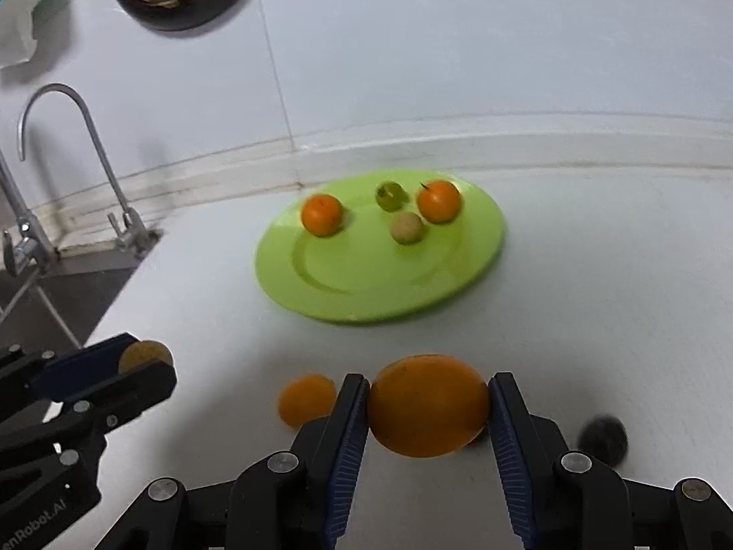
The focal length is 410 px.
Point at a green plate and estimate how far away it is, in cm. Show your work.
Pixel: (353, 276)
Edge pixels: (257, 277), (502, 214)
Span in the image = √((502 − 257)² + (277 − 214)²) = 253 px
Physical span ≈ 21.5 cm
Distance = focal length × physical span ÷ span in the image = 410 × 21.5 ÷ 253 = 34.8 cm
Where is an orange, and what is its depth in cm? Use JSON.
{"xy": [427, 403], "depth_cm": 10.3}
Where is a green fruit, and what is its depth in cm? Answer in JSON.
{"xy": [390, 195], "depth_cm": 39.2}
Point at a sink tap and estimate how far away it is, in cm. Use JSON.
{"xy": [133, 237], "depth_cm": 42.6}
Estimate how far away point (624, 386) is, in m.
0.230
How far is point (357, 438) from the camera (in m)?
0.094
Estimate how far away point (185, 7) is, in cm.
32.0
